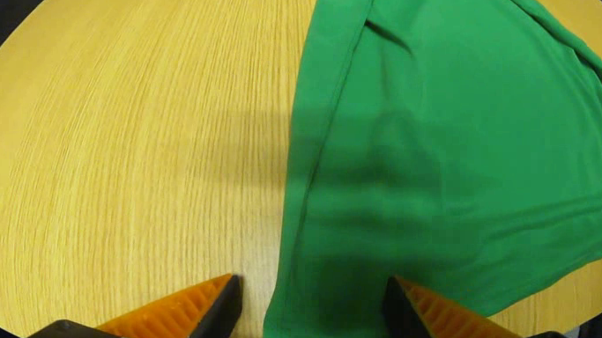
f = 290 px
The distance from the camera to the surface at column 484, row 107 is 6.1 inches.
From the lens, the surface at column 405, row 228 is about 5.3 inches away.
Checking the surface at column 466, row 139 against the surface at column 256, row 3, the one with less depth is the surface at column 466, row 139.
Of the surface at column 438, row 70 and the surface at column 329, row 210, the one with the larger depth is the surface at column 438, row 70.
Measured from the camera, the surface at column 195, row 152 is 6.1 inches away.
